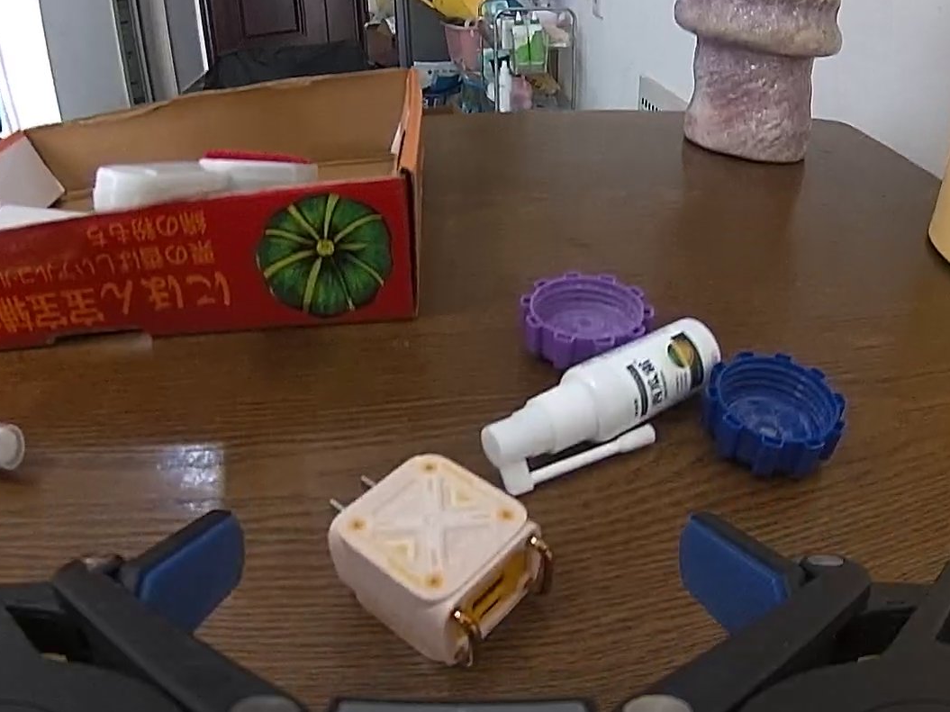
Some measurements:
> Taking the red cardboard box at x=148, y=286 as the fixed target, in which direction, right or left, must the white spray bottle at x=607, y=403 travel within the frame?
left
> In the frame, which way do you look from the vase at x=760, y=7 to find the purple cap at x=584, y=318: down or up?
down
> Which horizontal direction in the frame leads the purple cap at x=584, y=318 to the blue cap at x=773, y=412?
right
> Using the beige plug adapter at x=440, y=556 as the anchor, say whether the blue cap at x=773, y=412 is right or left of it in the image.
right
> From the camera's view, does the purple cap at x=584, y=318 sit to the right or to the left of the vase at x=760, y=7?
left
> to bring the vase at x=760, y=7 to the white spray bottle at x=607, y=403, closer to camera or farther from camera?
closer
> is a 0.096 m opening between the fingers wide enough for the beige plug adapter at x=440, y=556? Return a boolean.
True
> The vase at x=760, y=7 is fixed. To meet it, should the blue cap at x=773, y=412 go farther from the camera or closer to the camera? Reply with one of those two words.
farther
